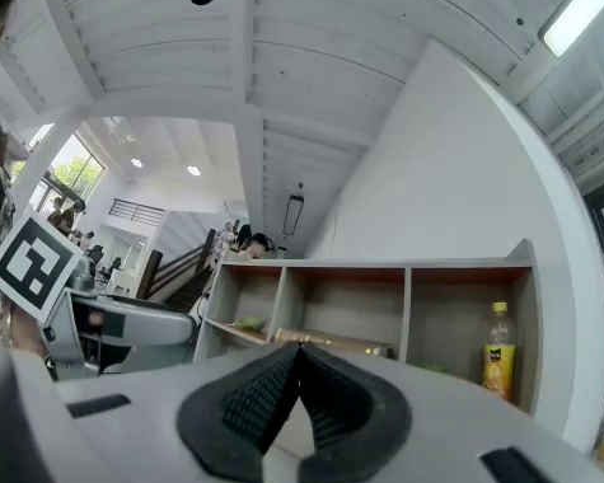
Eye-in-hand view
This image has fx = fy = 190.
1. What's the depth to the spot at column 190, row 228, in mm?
3769
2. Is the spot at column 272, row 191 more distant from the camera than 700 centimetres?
no
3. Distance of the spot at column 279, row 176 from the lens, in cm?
256
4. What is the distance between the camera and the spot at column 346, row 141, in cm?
187
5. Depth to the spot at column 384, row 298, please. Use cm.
46
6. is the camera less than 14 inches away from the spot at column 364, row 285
no
